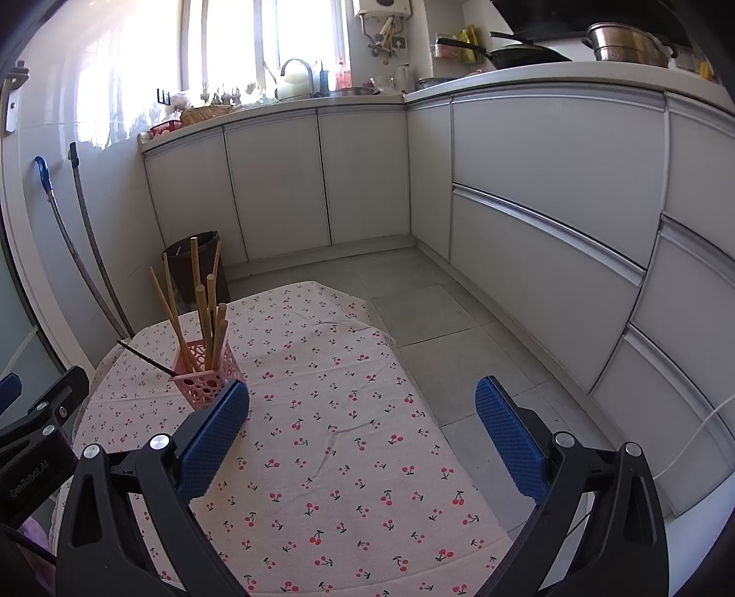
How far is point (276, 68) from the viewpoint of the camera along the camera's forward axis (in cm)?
123.1

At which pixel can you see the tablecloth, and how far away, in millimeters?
(345, 436), 321 millimeters

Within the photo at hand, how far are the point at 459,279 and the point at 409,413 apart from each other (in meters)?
0.858

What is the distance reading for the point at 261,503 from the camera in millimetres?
242

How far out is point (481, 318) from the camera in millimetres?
915

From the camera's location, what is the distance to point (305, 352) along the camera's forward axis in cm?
45.0

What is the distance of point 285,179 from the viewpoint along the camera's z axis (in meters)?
1.107

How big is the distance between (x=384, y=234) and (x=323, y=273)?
1.182 feet

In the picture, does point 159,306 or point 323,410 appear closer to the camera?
point 323,410

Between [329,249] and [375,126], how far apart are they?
24.63 inches

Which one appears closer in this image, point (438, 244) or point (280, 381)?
point (280, 381)

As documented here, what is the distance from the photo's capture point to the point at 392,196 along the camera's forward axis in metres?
1.271

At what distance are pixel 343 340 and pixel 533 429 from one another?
413 millimetres

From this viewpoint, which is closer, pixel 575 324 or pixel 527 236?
pixel 575 324

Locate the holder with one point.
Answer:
(206,374)

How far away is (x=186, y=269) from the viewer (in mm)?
910

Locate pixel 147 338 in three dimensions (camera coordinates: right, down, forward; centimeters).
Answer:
(-49.7, 8.1, 51.1)

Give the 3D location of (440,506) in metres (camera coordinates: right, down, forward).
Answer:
(0.080, 0.210, 0.230)

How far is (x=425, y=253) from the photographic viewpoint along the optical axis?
137.7cm
